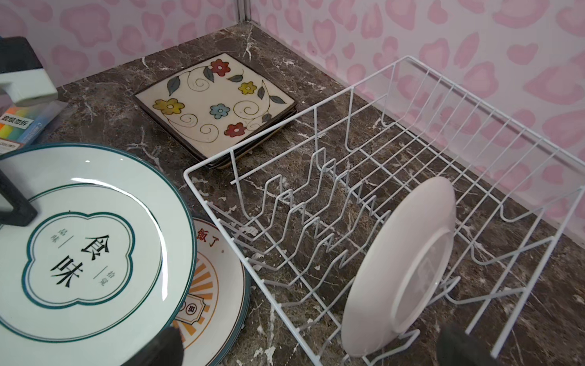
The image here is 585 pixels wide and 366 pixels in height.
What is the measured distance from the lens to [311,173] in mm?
464

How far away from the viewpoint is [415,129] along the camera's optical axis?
0.551 metres

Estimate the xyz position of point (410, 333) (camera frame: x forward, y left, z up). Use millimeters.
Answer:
(320, -150, -179)

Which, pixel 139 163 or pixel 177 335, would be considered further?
pixel 139 163

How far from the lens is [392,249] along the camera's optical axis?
20.7 centimetres

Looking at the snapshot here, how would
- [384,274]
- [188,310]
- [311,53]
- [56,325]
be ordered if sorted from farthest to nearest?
[311,53] → [188,310] → [56,325] → [384,274]

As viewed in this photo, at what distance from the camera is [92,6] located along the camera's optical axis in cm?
57.3

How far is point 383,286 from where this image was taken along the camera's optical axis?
0.693ft

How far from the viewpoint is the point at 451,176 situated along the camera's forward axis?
47.9cm

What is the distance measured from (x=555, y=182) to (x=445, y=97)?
0.233 meters

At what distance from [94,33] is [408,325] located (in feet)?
2.545

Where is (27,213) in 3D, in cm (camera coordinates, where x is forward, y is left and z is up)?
(24.3, 22.9, -2.5)

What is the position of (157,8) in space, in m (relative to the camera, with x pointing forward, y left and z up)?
(0.652, 0.317, 0.386)

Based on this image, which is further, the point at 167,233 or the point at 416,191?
the point at 167,233

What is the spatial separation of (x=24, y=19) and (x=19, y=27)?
0.017 metres

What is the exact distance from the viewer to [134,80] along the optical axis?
1.894 ft

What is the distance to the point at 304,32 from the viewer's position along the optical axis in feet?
2.217

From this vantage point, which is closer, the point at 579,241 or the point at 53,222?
the point at 53,222

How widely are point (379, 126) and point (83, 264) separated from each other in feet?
1.671

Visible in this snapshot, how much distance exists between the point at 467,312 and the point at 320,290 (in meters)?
0.203

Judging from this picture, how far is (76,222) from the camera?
25.9cm

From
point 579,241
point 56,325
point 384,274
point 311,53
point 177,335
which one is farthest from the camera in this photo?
point 311,53

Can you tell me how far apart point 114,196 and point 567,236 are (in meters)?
0.667
